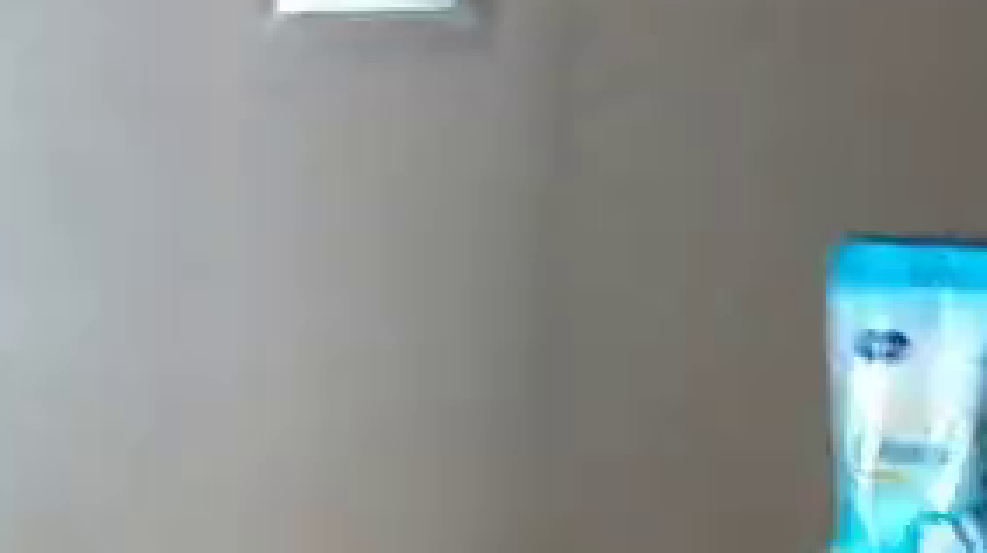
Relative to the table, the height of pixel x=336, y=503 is 0.0cm.
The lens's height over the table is 56.2cm.
